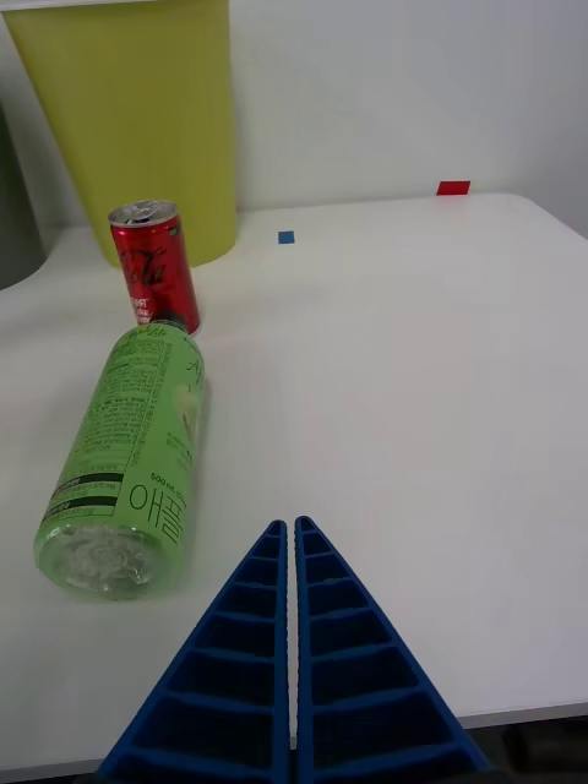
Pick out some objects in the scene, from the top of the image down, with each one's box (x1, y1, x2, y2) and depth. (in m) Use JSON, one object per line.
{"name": "yellow bin", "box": [4, 0, 235, 266], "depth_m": 0.403}
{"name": "red soda can", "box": [109, 201, 200, 334], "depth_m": 0.344}
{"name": "green plastic bottle", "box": [34, 322, 203, 600], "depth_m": 0.195}

